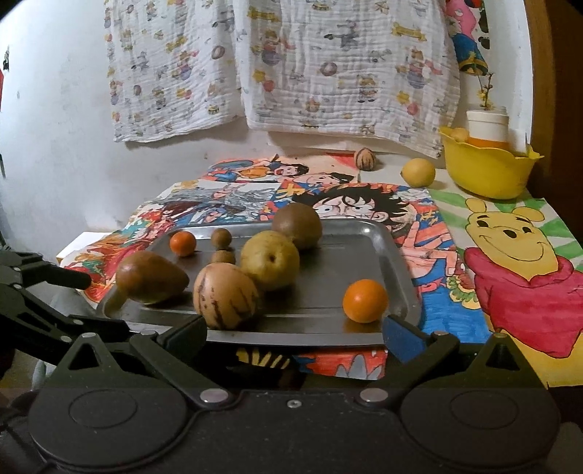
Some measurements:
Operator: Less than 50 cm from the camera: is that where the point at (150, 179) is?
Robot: No.
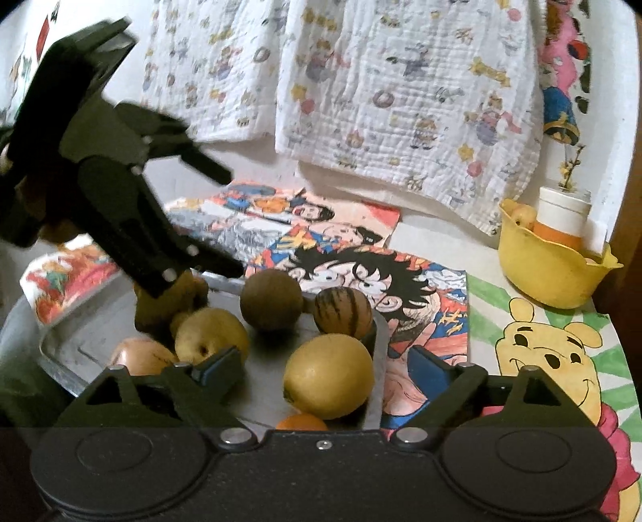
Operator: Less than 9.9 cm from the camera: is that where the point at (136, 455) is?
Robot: Yes.
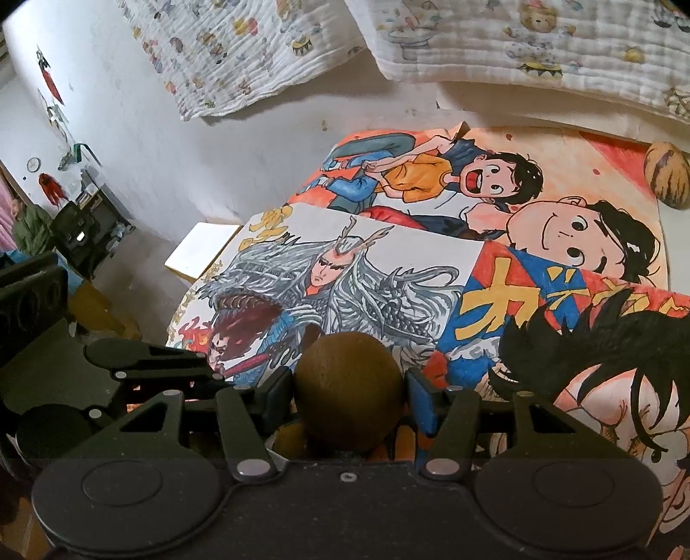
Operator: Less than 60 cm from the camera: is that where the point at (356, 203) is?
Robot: Yes.
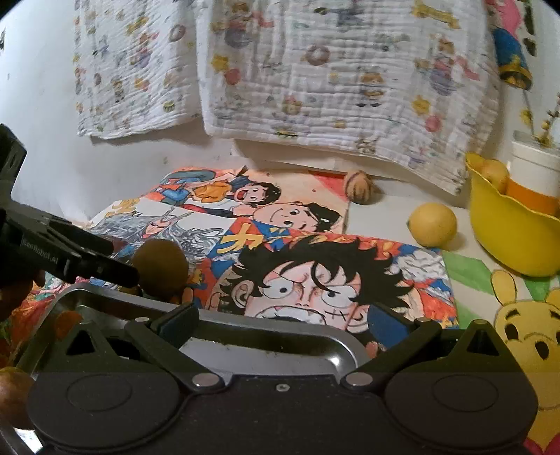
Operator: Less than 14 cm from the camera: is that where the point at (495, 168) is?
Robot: No.
